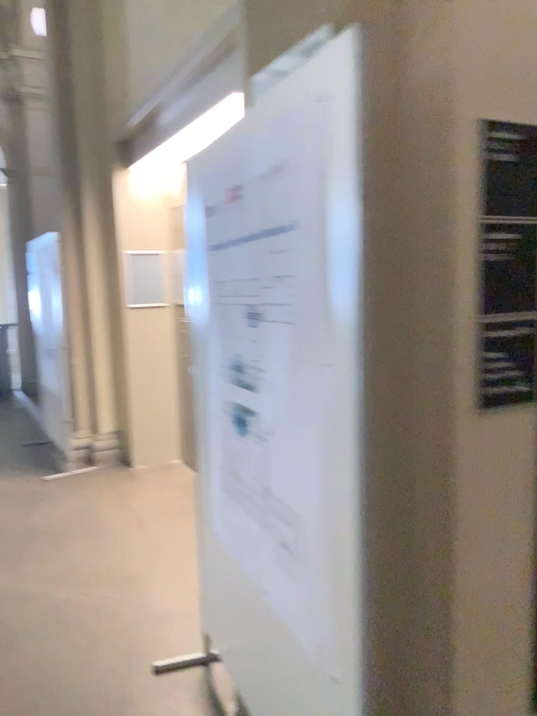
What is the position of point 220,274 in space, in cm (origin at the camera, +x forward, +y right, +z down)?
(186, -15, -25)

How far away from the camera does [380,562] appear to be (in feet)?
5.11

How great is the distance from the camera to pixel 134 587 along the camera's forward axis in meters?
2.96

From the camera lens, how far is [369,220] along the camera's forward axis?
1.40m

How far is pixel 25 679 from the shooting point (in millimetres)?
2289

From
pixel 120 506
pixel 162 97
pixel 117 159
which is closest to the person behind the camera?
pixel 162 97

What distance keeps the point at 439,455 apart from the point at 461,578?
0.96ft

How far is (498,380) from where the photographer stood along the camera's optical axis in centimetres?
139

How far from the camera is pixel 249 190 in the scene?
5.20 feet

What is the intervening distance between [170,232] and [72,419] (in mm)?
1739

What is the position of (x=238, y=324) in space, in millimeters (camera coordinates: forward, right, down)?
(1746, -93, -92)

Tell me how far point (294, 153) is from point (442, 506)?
88 centimetres

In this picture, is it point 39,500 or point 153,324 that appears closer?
point 39,500

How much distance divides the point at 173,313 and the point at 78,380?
3.17 feet

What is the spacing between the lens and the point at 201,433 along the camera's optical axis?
7.38ft

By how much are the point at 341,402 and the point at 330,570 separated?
0.37m

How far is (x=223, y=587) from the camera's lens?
6.82 ft

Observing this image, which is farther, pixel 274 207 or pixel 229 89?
pixel 229 89

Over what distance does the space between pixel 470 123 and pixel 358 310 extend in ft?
1.71

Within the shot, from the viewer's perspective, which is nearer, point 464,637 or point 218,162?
point 464,637

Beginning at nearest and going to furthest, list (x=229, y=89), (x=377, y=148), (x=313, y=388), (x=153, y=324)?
(x=313, y=388) → (x=377, y=148) → (x=229, y=89) → (x=153, y=324)

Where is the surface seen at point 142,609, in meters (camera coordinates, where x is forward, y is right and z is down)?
(2.75, -0.59, 1.17)

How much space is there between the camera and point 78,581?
3041 millimetres
